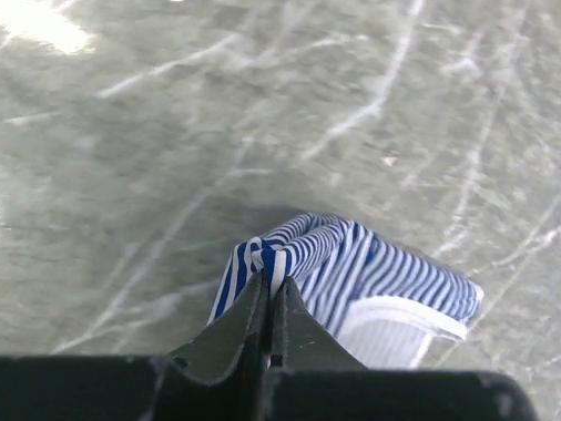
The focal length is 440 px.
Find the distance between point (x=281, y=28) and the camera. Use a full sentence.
The camera is separated from point (x=281, y=28) by 263mm.
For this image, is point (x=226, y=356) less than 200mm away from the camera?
yes
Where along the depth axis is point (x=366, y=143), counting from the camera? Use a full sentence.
The camera's distance to point (x=366, y=143) comes out to 309mm.
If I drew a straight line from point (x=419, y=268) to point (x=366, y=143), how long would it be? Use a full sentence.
The segment joining point (x=419, y=268) and point (x=366, y=143) has a length of 116mm.
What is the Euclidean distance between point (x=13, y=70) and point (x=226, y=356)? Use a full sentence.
Measured point to point, point (x=13, y=70) and point (x=226, y=356) are 204mm apart.
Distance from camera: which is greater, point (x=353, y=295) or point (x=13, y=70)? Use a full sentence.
Of point (x=353, y=295) and point (x=13, y=70), the more remote from the camera is point (x=353, y=295).
